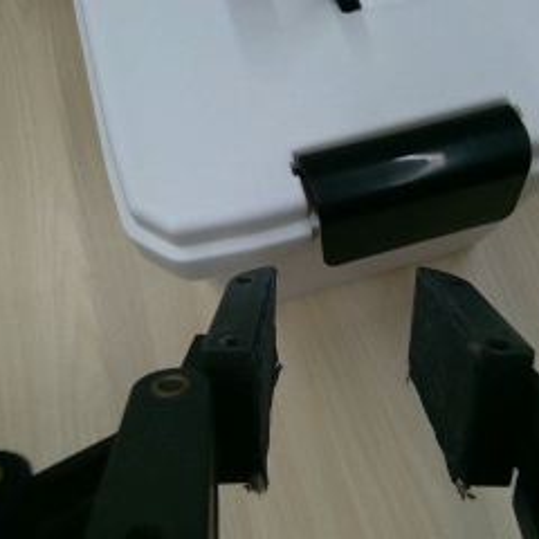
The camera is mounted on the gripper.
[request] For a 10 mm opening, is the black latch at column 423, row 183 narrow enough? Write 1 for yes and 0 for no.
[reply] 0
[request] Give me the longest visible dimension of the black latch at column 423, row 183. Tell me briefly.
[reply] 66 mm, roughly.
